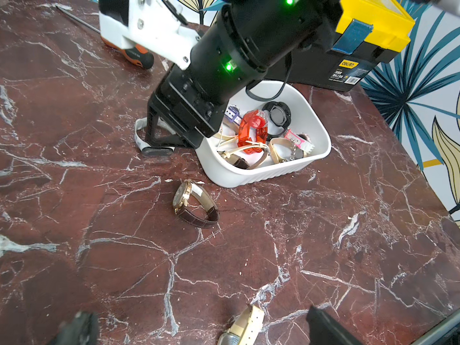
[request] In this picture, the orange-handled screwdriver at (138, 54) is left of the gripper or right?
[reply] Left
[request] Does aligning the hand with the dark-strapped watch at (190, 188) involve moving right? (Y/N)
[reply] N
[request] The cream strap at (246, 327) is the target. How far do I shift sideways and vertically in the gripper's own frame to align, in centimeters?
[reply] Right 4.8 cm, then down 13.2 cm
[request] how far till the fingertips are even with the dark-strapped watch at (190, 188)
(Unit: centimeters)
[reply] 19.7 cm
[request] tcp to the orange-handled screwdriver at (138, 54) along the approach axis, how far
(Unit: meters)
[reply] 0.383 m
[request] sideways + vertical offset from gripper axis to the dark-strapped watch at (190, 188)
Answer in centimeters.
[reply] Left 1.5 cm, then down 3.5 cm
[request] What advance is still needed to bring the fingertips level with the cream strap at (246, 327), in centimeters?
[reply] 8.5 cm
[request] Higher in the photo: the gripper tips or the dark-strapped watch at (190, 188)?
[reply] The dark-strapped watch at (190, 188)
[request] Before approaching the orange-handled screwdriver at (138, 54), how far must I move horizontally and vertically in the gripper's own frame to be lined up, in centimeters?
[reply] Left 11.1 cm, then up 12.0 cm
